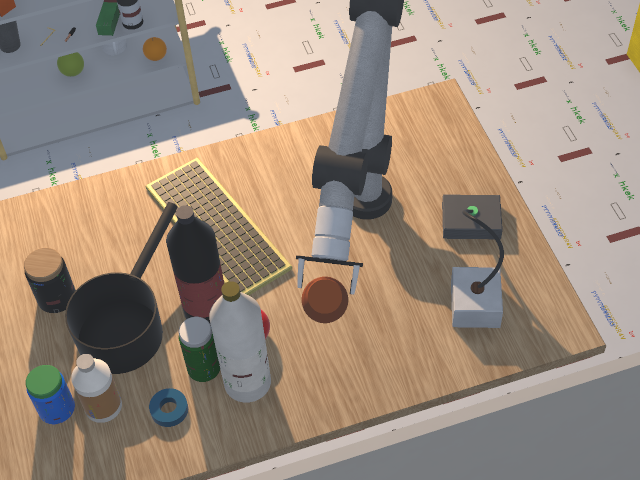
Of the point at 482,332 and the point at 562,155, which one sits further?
the point at 562,155

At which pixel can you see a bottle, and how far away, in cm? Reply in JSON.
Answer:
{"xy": [195, 263], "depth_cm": 196.9}

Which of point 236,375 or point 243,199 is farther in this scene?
point 243,199

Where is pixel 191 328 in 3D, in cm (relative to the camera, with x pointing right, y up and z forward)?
(-22.9, -15.8, 198.0)

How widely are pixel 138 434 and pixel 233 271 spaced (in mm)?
380

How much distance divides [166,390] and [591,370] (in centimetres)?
80.2

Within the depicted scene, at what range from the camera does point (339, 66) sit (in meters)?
3.542

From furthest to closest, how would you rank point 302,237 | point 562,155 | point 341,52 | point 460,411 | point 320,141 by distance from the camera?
point 341,52, point 562,155, point 320,141, point 302,237, point 460,411

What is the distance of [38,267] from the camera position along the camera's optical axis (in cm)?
209.2

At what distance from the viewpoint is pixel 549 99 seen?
134.78 inches

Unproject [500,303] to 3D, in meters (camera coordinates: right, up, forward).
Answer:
(0.338, -0.119, 2.081)

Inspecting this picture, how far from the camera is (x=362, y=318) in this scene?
2.144 metres

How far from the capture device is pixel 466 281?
6.932 feet

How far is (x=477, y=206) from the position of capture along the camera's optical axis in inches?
88.61

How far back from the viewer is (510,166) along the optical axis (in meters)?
3.271

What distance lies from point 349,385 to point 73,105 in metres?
1.772

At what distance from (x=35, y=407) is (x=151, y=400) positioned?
0.206m

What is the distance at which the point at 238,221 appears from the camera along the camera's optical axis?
7.464 feet
